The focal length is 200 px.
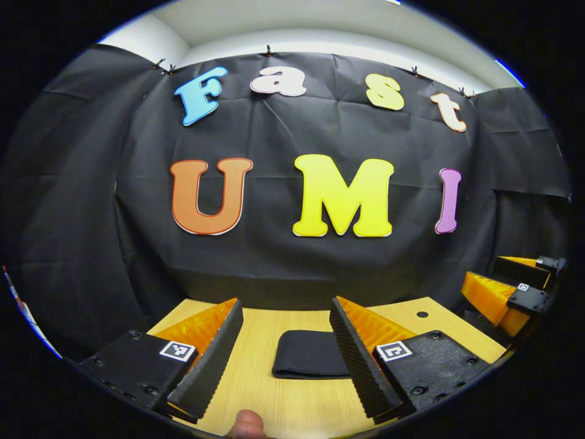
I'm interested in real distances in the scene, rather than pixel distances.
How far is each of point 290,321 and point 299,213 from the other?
1.428 feet

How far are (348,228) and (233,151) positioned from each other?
0.492 m

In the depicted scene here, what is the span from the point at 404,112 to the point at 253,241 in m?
0.842

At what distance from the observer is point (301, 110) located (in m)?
0.604

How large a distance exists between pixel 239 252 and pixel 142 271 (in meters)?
0.494

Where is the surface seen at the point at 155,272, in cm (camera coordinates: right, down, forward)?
(-58.3, 25.4, 64.9)

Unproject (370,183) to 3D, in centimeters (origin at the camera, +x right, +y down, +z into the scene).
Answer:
(26.0, -13.9, 60.6)

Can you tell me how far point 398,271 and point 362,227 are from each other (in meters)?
0.251

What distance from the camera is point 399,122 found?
23.81 inches

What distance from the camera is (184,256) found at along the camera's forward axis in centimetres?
62.7

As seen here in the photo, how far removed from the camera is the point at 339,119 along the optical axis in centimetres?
60.6

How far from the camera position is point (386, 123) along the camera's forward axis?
1.986ft

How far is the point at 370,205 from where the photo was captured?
60.7 centimetres

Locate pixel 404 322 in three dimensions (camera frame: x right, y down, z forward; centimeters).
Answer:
(41.4, 42.7, 53.8)

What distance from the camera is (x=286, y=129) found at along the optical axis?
60.7cm

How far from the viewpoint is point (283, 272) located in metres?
0.625

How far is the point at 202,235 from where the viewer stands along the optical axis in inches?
24.60

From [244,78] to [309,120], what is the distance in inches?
15.15
